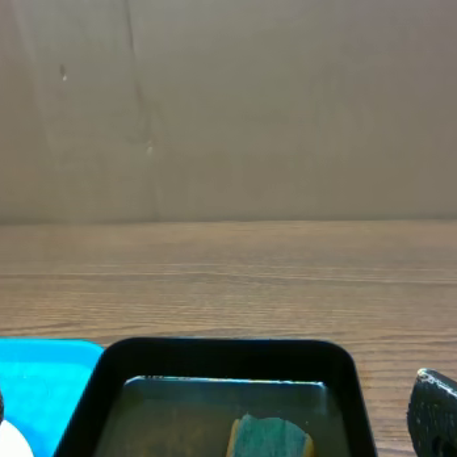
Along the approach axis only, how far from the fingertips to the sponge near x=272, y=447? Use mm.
The sponge near x=272, y=447 is 106mm ahead.
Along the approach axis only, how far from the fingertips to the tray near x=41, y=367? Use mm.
The tray near x=41, y=367 is 217mm ahead.
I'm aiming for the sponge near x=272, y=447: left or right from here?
Confirmed: right.
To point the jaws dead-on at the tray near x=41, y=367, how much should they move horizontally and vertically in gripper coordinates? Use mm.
Move the gripper 143mm left and 189mm down.
